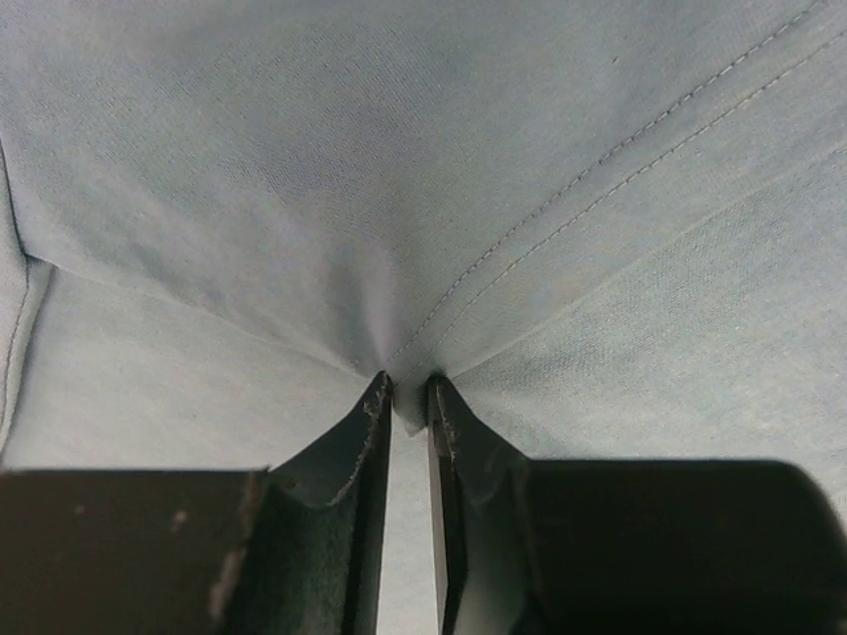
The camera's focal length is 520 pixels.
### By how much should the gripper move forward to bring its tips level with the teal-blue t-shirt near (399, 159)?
1.7 centimetres

